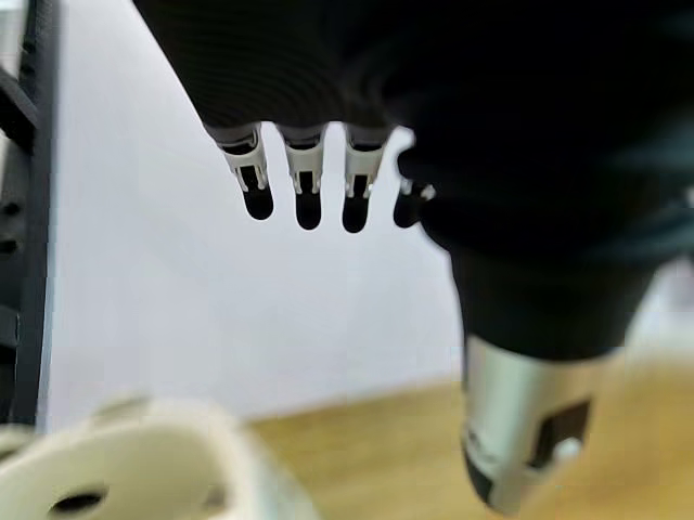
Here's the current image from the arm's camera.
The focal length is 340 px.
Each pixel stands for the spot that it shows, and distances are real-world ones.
Q1. What is the direct line distance between pixel (248, 107) and pixel (375, 444)?
A1. About 185mm, straight-line.

Q2. If you measured straight from pixel (545, 476) to pixel (426, 189) with a ruler, what would you get?
A2. ~95mm

Q3. From the camera's point of view, which is nearer: pixel (375, 444) or pixel (545, 476)?
A3. pixel (545, 476)

Q4. How far does pixel (602, 468) lie from the point of view of this shot?
A4. Roughly 205mm.

Q5. Distance of pixel (460, 481) from the lens?
A5. 193mm, roughly.

Q6. From the camera's point of view, is pixel (426, 189) or pixel (248, 107) farther away?
A6. Farther: pixel (426, 189)

Q7. Measure the straight-line distance from pixel (460, 481) to pixel (602, 468).
A7. Best guess: 93mm.

